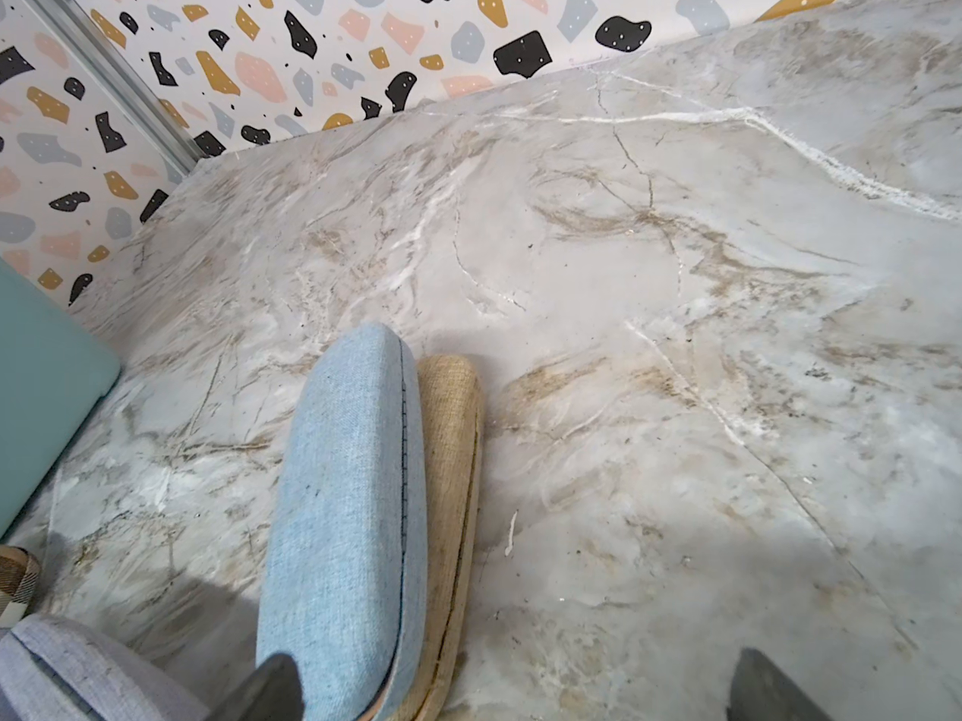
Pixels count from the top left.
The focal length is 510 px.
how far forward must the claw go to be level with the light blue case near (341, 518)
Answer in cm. 7.3 cm
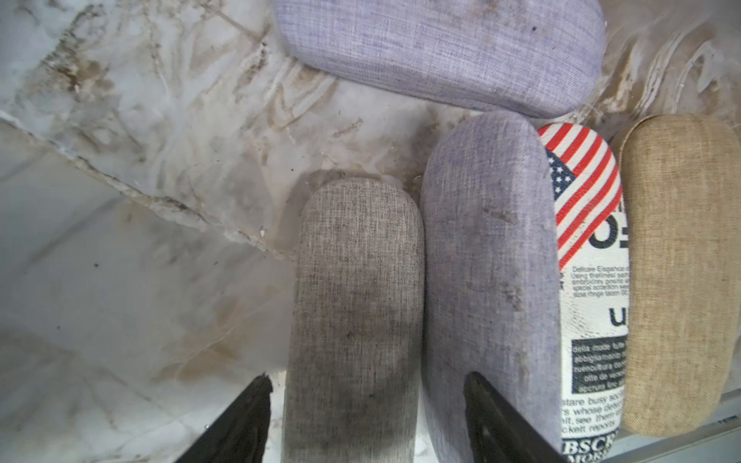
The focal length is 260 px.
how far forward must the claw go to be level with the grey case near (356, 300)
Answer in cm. 2.2 cm
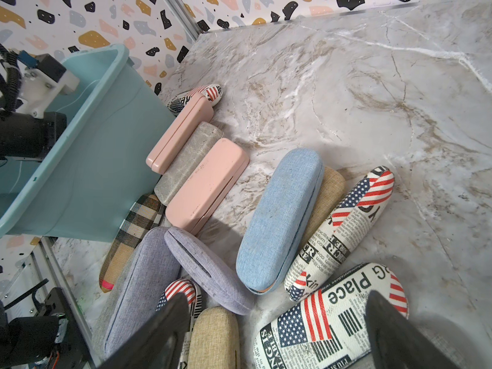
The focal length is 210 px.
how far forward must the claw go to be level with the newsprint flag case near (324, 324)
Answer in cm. 5.7 cm
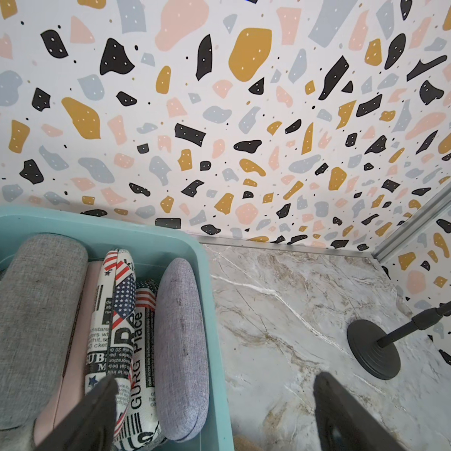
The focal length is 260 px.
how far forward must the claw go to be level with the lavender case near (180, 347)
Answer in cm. 9.5 cm
